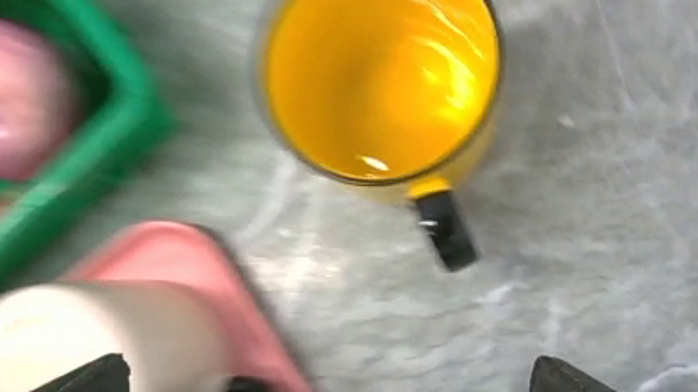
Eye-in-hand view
[request] Please say whether the yellow mug appears left or right of the pink plastic tray at (x=181, y=254) in the photo.
[reply] right
[request] Using the pink plastic tray at (x=181, y=254) as the origin, is the yellow mug up or down along the image's vertical axis?
[reply] up
